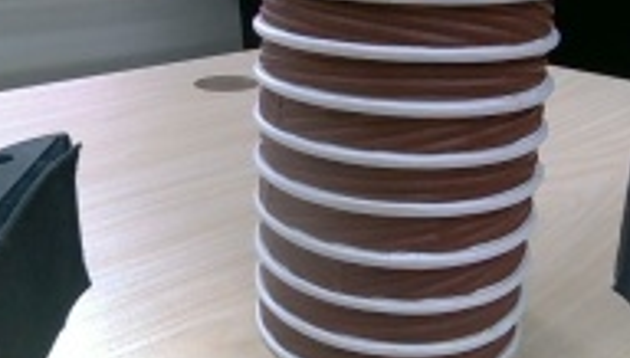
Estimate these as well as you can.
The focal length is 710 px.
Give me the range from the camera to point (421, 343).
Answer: approx. 20 cm
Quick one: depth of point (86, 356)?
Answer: approx. 22 cm
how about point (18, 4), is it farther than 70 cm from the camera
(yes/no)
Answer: yes
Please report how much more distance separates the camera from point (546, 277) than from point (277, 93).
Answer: approx. 8 cm
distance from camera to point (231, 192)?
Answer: approx. 35 cm
